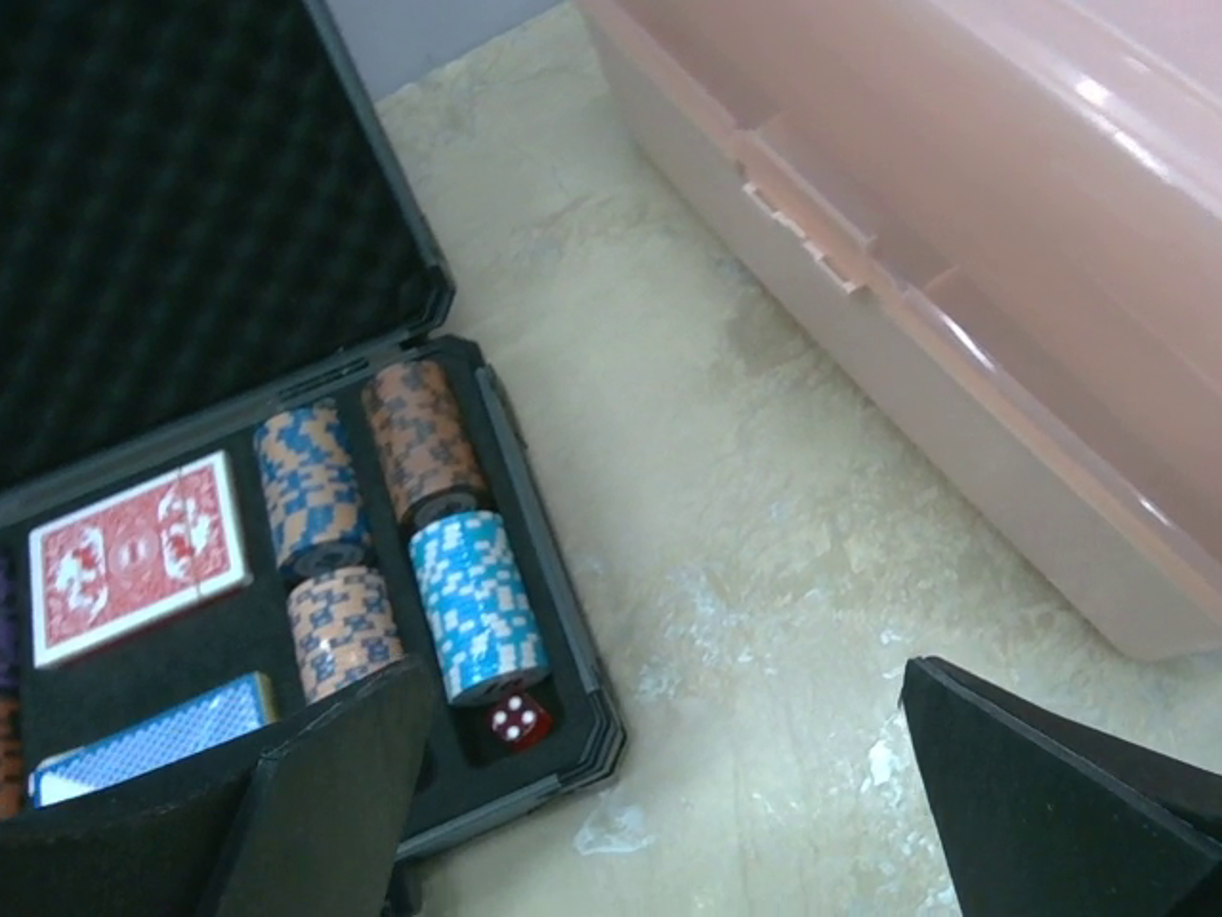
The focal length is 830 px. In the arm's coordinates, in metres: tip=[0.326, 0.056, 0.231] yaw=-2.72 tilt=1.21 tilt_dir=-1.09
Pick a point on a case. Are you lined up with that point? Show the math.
Case: at (1100, 211)
Where the gripper would land if lowered vertically: (751, 796)
Gap right in the image ~ 0.111 m
Gap up in the image ~ 0.126 m
Image right, in the arm's axes = (cos(yaw), sin(yaw)) = (cos(-2.72), sin(-2.72)) = (-0.912, -0.409)
Image up, in the arm's axes = (-sin(yaw), cos(yaw)) = (0.409, -0.912)
Move = gap right * image right + gap up * image up = 0.111 * (-0.912, -0.409) + 0.126 * (0.409, -0.912) = (-0.050, -0.160) m
New position = tip + move = (0.326, 0.056) + (-0.050, -0.160) = (0.276, -0.104) m
Distance to move = sqrt((-0.050)**2 + (-0.160)**2) = 0.168 m
Lined up (within 0.02 m)? 0.168 >= 0.02, so no
